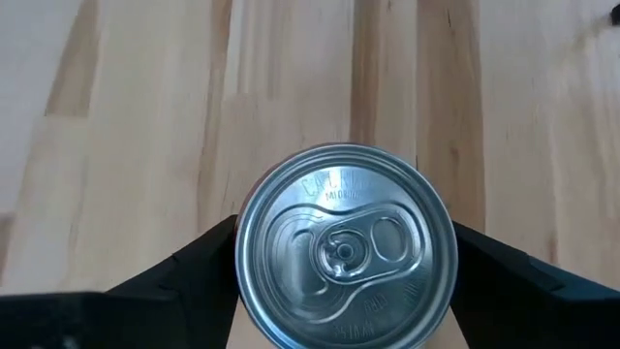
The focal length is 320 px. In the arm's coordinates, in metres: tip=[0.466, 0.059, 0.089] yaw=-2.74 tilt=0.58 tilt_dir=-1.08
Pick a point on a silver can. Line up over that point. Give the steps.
Silver can: pixel (347, 257)
Going straight down, the gripper lands at: (345, 227)
Gap right in the image ≈ 0.000 m
Gap up in the image ≈ -0.009 m
Image right, in the arm's axes = (cos(yaw), sin(yaw)) = (cos(-2.74), sin(-2.74)) = (-0.920, -0.391)
Image up, in the arm's axes = (-sin(yaw), cos(yaw)) = (0.391, -0.920)
Move = gap right × image right + gap up × image up = 0.000 × (-0.920, -0.391) + (-0.009) × (0.391, -0.920) = (-0.004, 0.008) m
Goal = tip + move = (0.466, 0.059) + (-0.004, 0.008) = (0.462, 0.067) m
Distance to move = √((-0.004)² + 0.008²) = 0.009 m
Lined up to begin with (within 0.02 m)? 0.009 < 0.02, so yes
